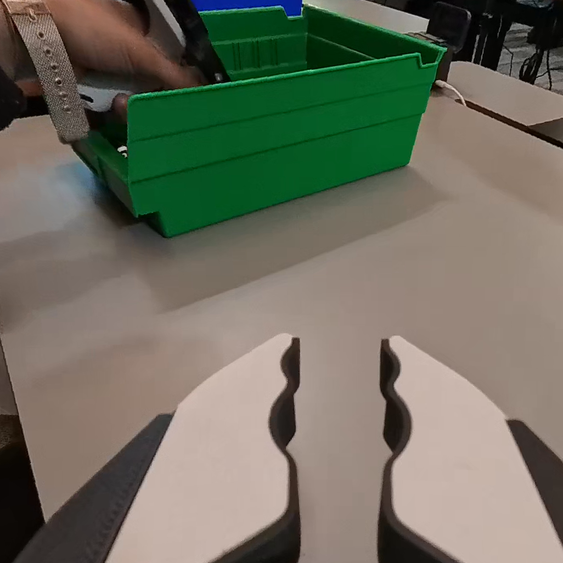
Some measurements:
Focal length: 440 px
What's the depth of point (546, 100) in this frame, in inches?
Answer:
Roughly 25.8 in.
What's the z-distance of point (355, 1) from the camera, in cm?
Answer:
Roughly 103.9 cm.
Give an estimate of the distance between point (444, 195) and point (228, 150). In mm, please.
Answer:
Roughly 207 mm.
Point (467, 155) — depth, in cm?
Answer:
Roughly 50.1 cm.
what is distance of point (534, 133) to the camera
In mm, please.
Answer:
Roughly 563 mm.
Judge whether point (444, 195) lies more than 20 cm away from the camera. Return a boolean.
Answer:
True
